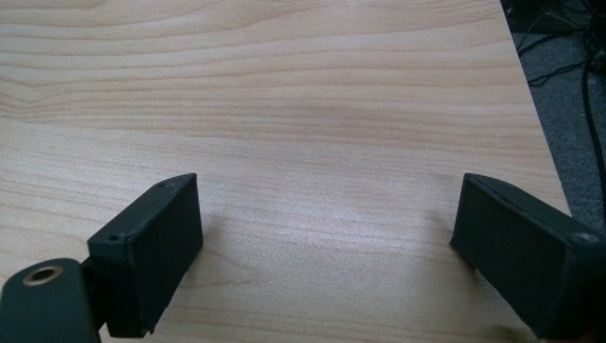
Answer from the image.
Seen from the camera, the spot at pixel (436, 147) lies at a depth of 11.9 cm.
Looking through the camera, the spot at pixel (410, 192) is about 11.0 cm away.
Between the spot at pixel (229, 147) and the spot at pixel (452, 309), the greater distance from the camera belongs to the spot at pixel (229, 147).
